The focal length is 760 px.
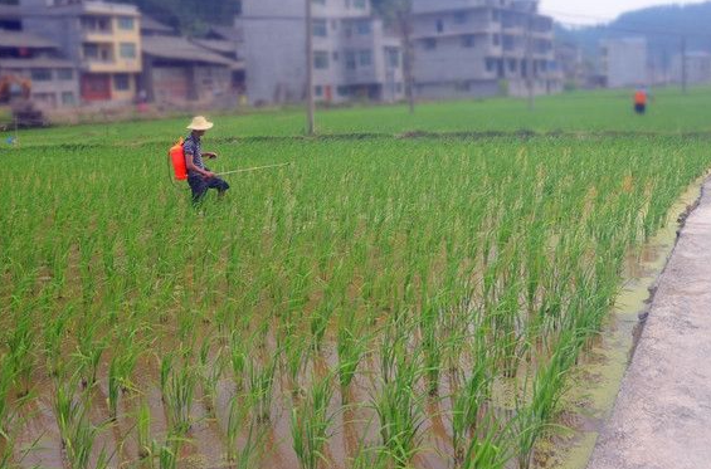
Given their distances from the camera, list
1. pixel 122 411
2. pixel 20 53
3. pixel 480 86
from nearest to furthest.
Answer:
pixel 122 411 < pixel 20 53 < pixel 480 86

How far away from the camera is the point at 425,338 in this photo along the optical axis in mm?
3531

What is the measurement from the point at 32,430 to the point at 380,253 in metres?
2.94

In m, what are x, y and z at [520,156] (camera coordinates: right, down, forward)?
(2.55, -1.21, 11.68)

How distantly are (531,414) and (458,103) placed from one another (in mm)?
35425

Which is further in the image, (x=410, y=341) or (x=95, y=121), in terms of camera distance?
(x=95, y=121)

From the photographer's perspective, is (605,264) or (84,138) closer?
(605,264)

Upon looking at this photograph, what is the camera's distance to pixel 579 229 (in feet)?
20.6

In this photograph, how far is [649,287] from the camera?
4.95 meters

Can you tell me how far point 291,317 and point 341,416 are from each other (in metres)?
1.08

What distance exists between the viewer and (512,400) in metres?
3.39

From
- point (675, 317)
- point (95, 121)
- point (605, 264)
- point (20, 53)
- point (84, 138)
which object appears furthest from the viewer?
point (20, 53)

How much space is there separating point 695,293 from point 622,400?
5.90ft

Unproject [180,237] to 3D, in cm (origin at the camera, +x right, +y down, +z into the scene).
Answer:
(-135, 2, 582)

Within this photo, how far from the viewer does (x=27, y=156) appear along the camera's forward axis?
33.8 feet

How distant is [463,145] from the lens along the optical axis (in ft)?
46.5

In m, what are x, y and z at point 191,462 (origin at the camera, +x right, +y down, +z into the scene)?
(-0.62, 0.87, 2.90)

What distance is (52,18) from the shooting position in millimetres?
26601

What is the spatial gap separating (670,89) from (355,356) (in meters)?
52.0

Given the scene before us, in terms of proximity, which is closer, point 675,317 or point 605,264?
point 675,317

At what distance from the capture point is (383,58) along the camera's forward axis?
39912 millimetres

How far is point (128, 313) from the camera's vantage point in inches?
169

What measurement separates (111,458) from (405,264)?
280 centimetres
